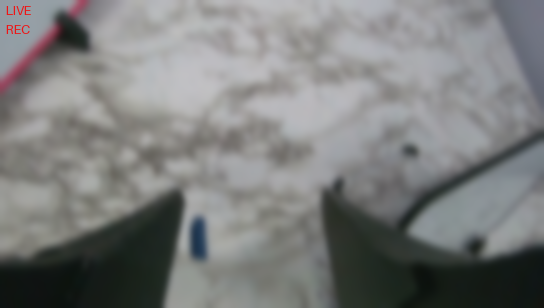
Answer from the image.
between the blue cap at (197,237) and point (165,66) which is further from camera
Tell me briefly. Point (165,66) lies farther out.
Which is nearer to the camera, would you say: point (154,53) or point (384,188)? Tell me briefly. The closer one is point (154,53).
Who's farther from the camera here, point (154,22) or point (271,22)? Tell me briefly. Point (271,22), by depth.
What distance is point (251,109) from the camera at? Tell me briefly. That's 14.6 inches.
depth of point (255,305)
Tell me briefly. 11.8 inches, roughly.
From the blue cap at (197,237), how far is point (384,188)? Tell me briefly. Roughly 10.0 inches.
